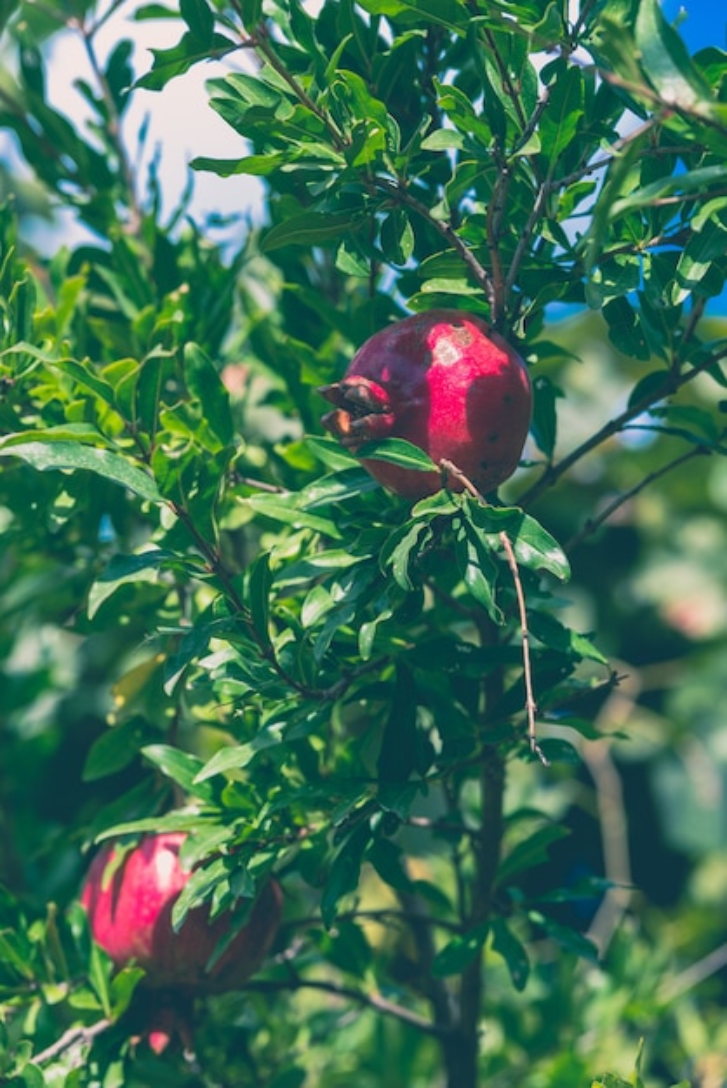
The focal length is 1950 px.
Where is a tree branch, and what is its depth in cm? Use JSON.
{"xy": [352, 996], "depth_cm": 107.9}
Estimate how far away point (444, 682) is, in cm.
96.4
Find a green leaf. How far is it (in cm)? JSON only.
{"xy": [399, 732], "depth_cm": 94.0}
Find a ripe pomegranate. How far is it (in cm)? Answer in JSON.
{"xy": [435, 400], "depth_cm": 86.6}
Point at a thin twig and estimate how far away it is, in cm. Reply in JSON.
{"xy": [520, 612], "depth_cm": 85.0}
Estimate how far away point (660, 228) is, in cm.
90.9
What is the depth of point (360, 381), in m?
0.87
